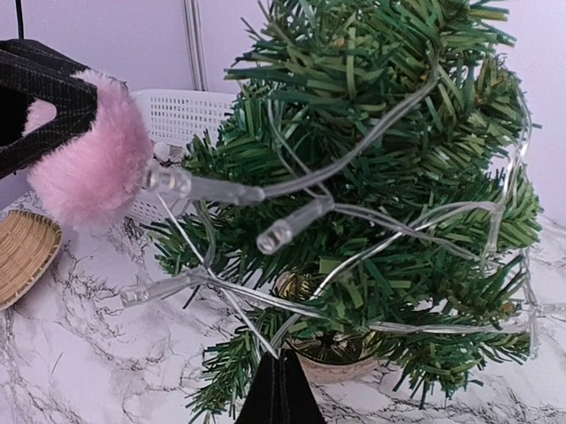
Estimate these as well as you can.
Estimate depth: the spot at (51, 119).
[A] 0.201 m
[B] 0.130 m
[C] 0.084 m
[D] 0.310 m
C
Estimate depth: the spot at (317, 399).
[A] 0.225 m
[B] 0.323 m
A
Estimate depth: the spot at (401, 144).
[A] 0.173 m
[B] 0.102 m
B
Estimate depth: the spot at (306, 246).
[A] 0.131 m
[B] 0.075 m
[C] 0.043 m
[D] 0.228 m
A
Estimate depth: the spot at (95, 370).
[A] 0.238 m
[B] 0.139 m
A
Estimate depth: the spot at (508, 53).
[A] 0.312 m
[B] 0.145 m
A
